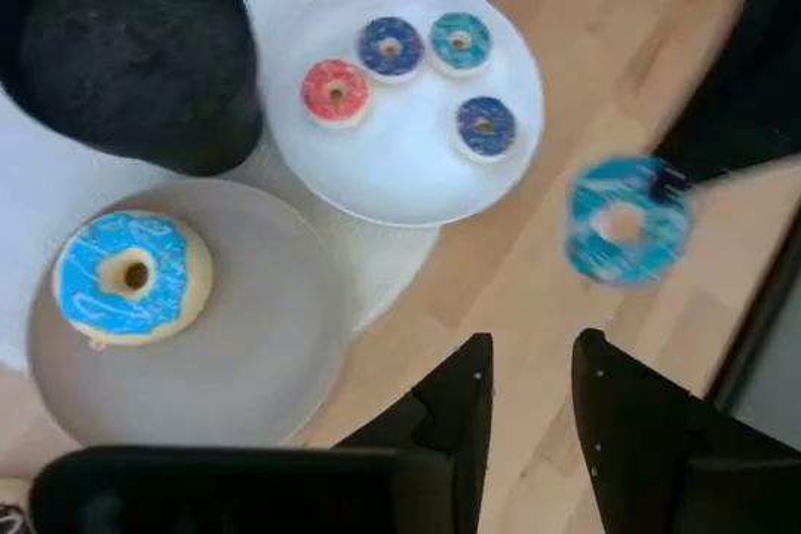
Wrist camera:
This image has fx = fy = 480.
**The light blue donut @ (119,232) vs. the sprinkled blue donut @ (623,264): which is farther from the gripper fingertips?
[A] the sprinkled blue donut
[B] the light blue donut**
[B] the light blue donut

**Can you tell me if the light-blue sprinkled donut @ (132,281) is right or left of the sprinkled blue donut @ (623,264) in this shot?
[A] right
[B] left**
[B] left

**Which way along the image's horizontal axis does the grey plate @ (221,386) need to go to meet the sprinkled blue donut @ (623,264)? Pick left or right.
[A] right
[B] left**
[A] right

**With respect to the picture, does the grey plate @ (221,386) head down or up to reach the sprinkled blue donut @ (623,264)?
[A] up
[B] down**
[A] up

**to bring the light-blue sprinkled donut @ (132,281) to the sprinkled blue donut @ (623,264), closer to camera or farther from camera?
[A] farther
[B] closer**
[B] closer

